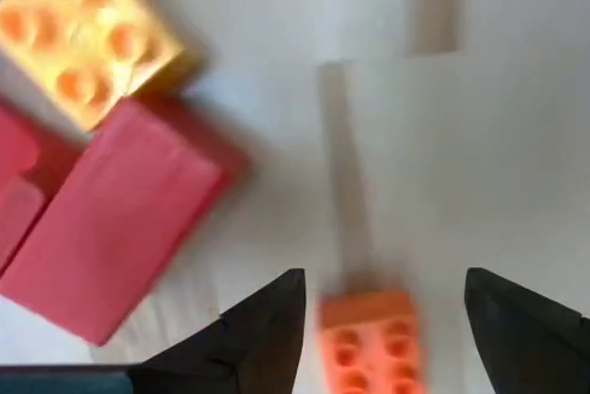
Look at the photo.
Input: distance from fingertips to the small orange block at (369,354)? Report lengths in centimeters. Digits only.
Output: 2.7
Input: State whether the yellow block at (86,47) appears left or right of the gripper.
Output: left
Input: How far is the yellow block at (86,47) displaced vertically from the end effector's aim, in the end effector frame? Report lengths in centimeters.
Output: up by 6.2
